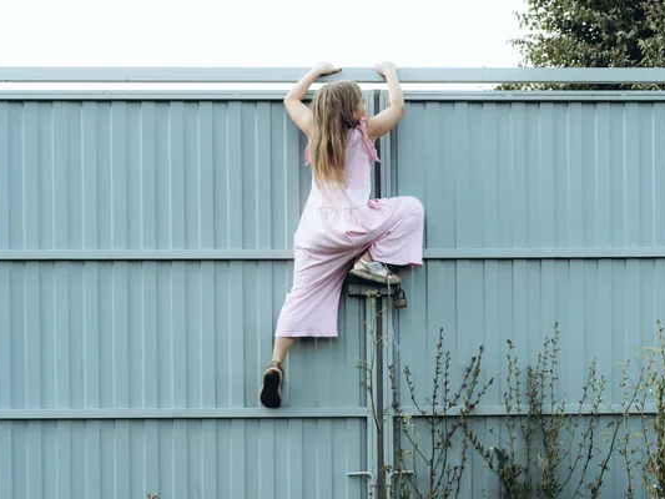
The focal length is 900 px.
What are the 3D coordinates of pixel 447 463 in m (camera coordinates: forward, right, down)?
(4.69, 0.60, 1.11)

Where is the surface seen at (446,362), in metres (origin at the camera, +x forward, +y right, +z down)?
(4.67, 0.59, 0.58)

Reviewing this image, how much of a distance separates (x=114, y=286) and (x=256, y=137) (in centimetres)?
106

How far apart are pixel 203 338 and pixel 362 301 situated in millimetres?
842

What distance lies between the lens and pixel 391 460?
15.2 feet

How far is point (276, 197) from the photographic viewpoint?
15.4 feet

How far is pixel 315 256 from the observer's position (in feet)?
14.9

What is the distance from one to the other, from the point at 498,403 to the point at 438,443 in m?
0.39

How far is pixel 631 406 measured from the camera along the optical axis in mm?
4746

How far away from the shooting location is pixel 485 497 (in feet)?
15.4

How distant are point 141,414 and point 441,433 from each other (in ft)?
5.08

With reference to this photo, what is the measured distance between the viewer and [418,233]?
458 cm

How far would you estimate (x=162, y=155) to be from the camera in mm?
4676

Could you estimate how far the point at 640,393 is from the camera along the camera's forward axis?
4758 mm

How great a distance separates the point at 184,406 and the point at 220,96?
63.4 inches

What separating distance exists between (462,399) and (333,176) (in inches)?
53.0

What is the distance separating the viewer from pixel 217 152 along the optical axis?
469cm

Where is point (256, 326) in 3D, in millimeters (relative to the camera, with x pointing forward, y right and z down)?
(4674, -394, 398)
